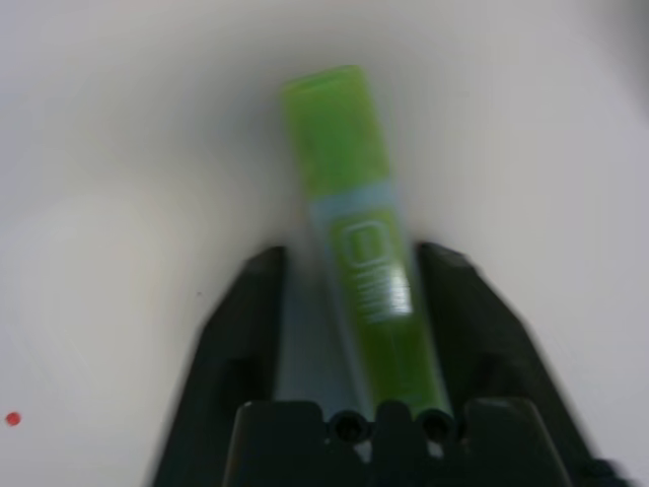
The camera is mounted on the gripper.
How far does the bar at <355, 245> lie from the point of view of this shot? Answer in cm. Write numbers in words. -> Eleven centimetres.
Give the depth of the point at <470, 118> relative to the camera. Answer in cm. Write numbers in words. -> Twelve centimetres.
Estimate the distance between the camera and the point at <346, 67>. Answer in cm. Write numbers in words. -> Twelve centimetres.
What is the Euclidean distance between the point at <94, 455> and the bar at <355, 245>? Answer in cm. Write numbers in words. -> Eleven centimetres.
